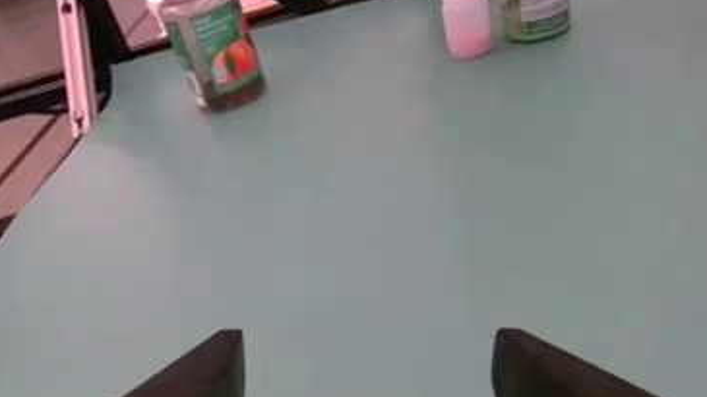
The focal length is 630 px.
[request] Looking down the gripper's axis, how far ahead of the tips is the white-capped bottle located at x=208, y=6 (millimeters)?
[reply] 419 millimeters
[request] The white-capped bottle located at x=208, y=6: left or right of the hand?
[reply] left
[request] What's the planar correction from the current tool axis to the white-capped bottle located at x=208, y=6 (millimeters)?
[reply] 87 millimeters left, 59 millimeters up
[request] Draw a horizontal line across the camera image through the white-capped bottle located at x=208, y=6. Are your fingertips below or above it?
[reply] below
